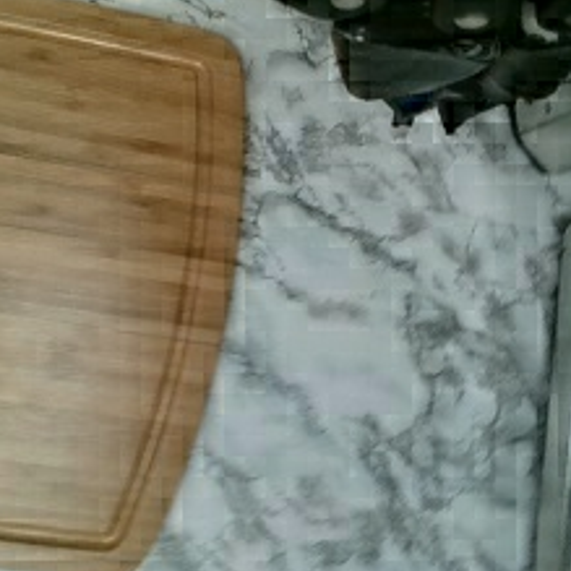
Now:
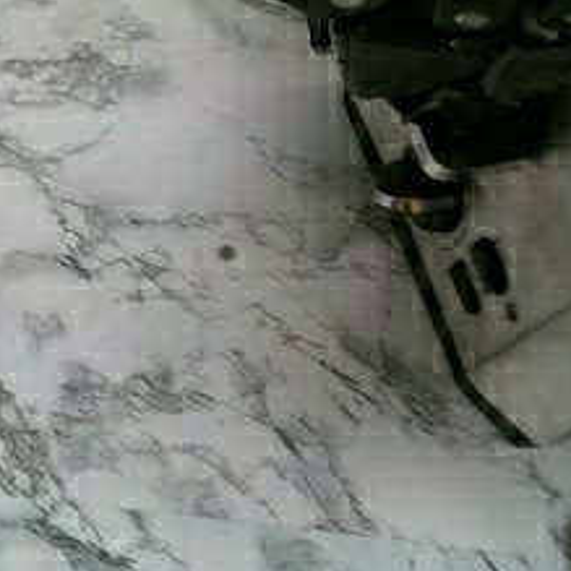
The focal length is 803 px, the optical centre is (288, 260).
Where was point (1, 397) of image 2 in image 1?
[273, 133]
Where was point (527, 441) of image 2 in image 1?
[548, 171]
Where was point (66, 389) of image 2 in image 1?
[304, 130]
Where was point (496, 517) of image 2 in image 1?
[523, 209]
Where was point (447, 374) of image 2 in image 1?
[509, 131]
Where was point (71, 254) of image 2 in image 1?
[305, 53]
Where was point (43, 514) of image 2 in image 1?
[296, 193]
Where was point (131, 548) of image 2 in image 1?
[337, 211]
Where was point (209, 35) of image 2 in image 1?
out of view
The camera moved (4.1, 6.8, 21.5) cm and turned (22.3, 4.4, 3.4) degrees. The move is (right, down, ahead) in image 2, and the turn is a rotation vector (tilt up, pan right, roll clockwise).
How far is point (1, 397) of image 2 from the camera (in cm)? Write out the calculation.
Same point in image 1: (273, 133)
Lens distortion: small
With the camera's turn undone = (273, 133) rotated by (-22.3, -4.4, -3.4) degrees = (211, 453)
Parallax in x = 211 − 1 = 210 px
Pixels from centre = 211 − 288 = -77 px
Depth = (focal length × move right − pixels from centre × move ahead) ÷ parallax = (803 × 4.1 − (-77) × 21.5) ÷ 210 = (3292.3 − (-1655.5)) ÷ 210 = 4947.8 ÷ 210 = 23.6 cm
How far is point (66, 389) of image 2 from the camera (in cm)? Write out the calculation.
Same point in image 1: (304, 130)
Lens distortion: small
With the camera's turn undone = (304, 130) rotated by (-22.3, -4.4, -3.4) degrees = (243, 448)
Parallax in x = 243 − 66 = 177 px
Pixels from centre = 243 − 288 = -45 px
Depth = (focal length × move right − pixels from centre × move ahead) ÷ parallax = (803 × 4.1 − (-45) × 21.5) ÷ 177 = (3292.3 − (-967.5)) ÷ 177 = 4259.8 ÷ 177 = 24.1 cm
